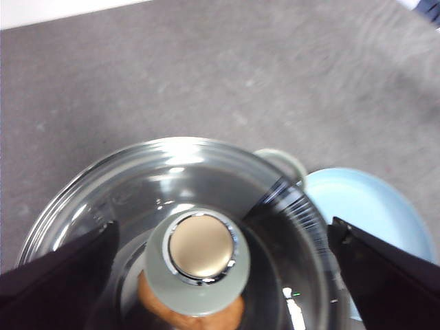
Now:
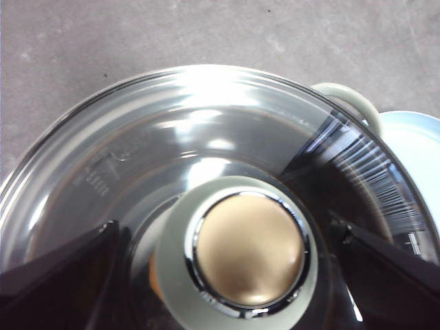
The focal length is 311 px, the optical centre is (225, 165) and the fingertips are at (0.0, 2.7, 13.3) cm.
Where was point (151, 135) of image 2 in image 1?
[142, 185]
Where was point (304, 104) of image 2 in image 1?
[249, 163]
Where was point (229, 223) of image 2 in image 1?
[189, 231]
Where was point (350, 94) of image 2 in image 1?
[284, 157]
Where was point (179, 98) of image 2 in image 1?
[163, 159]
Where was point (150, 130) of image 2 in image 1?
[141, 182]
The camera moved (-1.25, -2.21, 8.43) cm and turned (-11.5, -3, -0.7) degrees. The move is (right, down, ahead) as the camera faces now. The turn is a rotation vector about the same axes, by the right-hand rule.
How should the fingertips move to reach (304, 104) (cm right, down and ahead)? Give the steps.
Same point in image 1: (249, 163)
Lens distortion: small
With the camera's turn undone = (249, 163) rotated by (11.5, 3, 0.7) degrees = (267, 100)
Disparity in x = 267 − 304 = -37 px
Pixels from centre = 267 − 225 = 42 px
Depth = (focal length × move right − pixels from centre × move ahead) ÷ disparity = (311 × (-1.25) − 42 × 8.43) ÷ (-37) = (-388.75 − 354.06) ÷ (-37) = -742.81 ÷ (-37) = 20.1 cm
Right of the camera = (x − centre x) × depth ÷ focal length = (304 − 225) × 20.1 ÷ 311 = 5.1 cm
Down from the camera = (y − centre y) × depth ÷ focal length = (104 − 165) × 20.1 ÷ 311 = -3.9 cm
From the fingertips = (right, down, depth) − fingertips = (5.1, -3.9, 20.1) − (0.0, 2.7, 13.3) = (5.1, -6.6, 6.8) cm
Would the fingertips close on that exact spot? no
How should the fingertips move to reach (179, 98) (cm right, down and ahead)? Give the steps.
Same point in image 1: (163, 159)
Lens distortion: small
With the camera's turn undone = (163, 159) rotated by (11.5, 3, 0.7) degrees = (179, 95)
Disparity in y = 95 − 98 = -3 px, too small to triangulate
Estimated depth ≈ 19.5 cm
Right of the camera = (x − centre x) × depth ÷ focal length = (179 − 225) × 19.5 ÷ 311 = -2.9 cm
Down from the camera = (y − centre y) × depth ÷ focal length = (98 − 165) × 19.5 ÷ 311 = -4.2 cm
From the fingertips = (right, down, depth) − fingertips = (-2.9, -4.2, 19.5) − (0.0, 2.7, 13.3) = (-2.9, -6.9, 6.2) cm
Would the fingertips close on that exact spot? no
